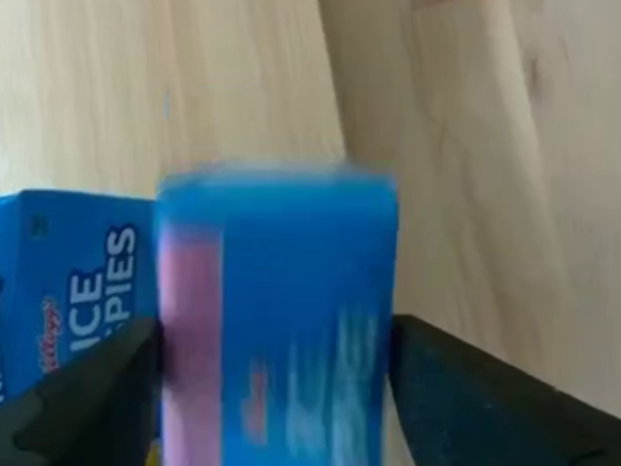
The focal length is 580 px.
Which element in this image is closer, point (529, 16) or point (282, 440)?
point (282, 440)

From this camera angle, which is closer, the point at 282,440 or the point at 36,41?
the point at 282,440

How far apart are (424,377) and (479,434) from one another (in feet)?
0.051

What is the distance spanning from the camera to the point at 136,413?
0.265 feet

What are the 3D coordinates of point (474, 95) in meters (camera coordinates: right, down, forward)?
(0.069, -0.059, 0.260)

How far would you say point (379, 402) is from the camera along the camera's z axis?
0.103 metres

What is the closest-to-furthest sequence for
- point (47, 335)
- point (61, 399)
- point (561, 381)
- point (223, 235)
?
point (61, 399), point (223, 235), point (47, 335), point (561, 381)

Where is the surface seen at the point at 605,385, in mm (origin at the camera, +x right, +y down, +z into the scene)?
(116, 61, 245)

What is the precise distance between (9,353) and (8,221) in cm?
3.0

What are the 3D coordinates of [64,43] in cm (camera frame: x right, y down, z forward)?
(-11.6, -9.0, 26.0)

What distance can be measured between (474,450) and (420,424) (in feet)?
0.052

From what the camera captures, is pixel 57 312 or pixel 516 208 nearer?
pixel 57 312

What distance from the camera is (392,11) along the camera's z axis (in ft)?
0.883

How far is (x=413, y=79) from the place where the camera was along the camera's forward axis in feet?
0.873

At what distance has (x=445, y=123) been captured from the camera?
0.861ft

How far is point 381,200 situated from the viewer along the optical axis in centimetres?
10.1

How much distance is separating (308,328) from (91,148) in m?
0.192

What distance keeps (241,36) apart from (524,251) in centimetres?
14.7

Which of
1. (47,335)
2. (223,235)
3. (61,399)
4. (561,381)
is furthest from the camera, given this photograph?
(561,381)

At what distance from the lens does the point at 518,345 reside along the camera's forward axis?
25.3 centimetres

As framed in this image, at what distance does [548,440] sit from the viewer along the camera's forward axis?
6.6 cm

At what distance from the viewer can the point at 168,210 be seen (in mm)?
100

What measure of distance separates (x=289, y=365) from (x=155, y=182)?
164 mm
